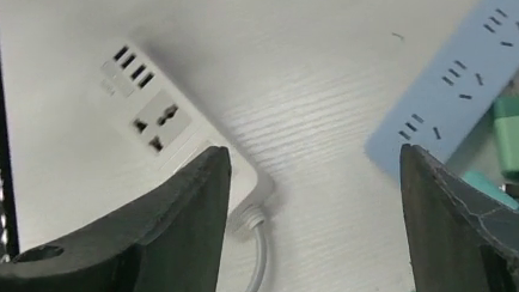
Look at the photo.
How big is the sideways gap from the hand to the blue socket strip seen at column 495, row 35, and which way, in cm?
right: 10.9 centimeters

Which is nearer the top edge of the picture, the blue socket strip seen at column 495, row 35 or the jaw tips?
the blue socket strip seen at column 495, row 35

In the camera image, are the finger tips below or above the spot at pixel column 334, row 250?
above

